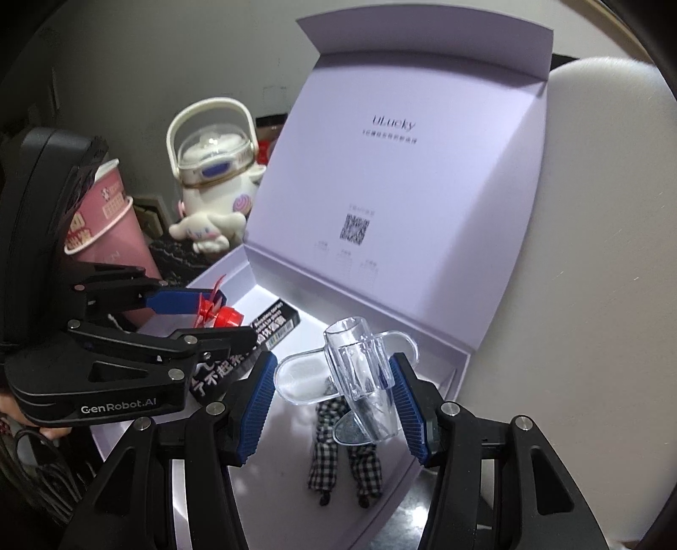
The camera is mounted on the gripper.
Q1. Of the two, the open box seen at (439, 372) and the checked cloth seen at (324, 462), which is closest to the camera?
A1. the checked cloth

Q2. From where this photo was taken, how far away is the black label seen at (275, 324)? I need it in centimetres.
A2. roughly 22.0 centimetres

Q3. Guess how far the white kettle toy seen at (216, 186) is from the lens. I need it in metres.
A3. roughly 0.215 metres

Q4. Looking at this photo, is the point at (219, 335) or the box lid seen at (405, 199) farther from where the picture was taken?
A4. the box lid seen at (405, 199)

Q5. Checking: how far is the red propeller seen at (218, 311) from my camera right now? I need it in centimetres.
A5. roughly 15.2 centimetres

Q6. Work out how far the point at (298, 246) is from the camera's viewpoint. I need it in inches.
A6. roughly 8.3 inches

